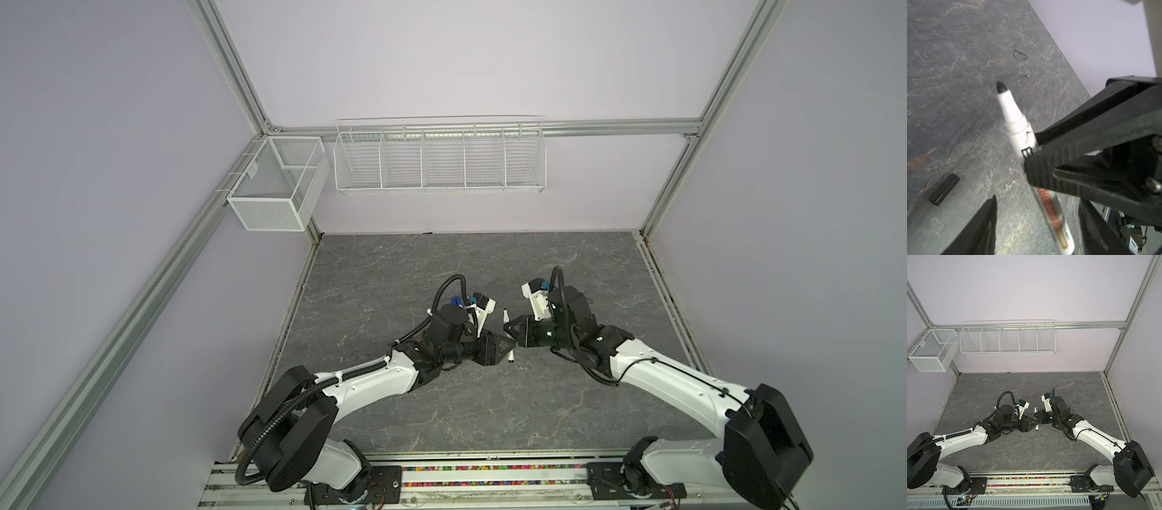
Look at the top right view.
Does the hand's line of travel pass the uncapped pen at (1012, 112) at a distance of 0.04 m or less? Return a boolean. false
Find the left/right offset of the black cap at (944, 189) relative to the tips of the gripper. left 10.5 cm
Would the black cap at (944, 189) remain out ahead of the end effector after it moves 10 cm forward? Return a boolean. false
